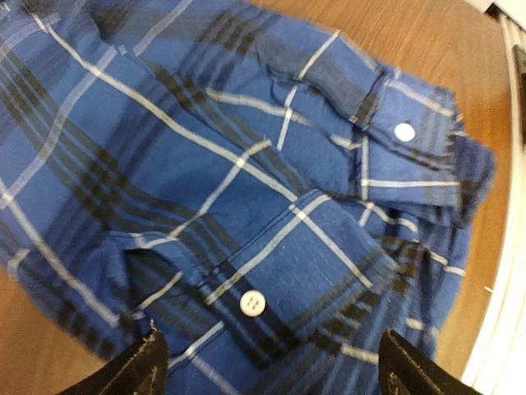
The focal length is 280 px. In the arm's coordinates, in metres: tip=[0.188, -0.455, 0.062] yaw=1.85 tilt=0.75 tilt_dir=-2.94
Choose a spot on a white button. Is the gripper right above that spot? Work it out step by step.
White button: pixel (252, 304)
Going straight down, the gripper lands at: (268, 337)
Error right in the picture ~ -0.008 m
Error up in the picture ~ 0.016 m
Picture right, in the arm's axes = (cos(yaw), sin(yaw)) = (cos(1.85), sin(1.85)) = (-0.276, 0.961)
Picture up, in the arm's axes = (-sin(yaw), cos(yaw)) = (-0.961, -0.276)
Move = error right * picture right + error up * picture up = -0.008 * (-0.276, 0.961) + 0.016 * (-0.961, -0.276) = (-0.013, -0.012) m
Target = tip + move = (0.188, -0.455) + (-0.013, -0.012) = (0.175, -0.467) m
Distance to move = sqrt((-0.013)**2 + (-0.012)**2) = 0.018 m
Lined up (within 0.02 m)? 0.018 < 0.02, so yes
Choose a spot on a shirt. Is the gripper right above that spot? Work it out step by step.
Shirt: pixel (206, 164)
Going straight down, the gripper lands at: (268, 337)
Error right in the picture ~ -0.032 m
Error up in the picture ~ 0.083 m
Picture right, in the arm's axes = (cos(yaw), sin(yaw)) = (cos(1.85), sin(1.85)) = (-0.276, 0.961)
Picture up, in the arm's axes = (-sin(yaw), cos(yaw)) = (-0.961, -0.276)
Move = error right * picture right + error up * picture up = -0.032 * (-0.276, 0.961) + 0.083 * (-0.961, -0.276) = (-0.071, -0.054) m
Target = tip + move = (0.188, -0.455) + (-0.071, -0.054) = (0.117, -0.509) m
Distance to move = sqrt((-0.071)**2 + (-0.054)**2) = 0.089 m
Lined up (within 0.02 m)? 0.089 >= 0.02, so no
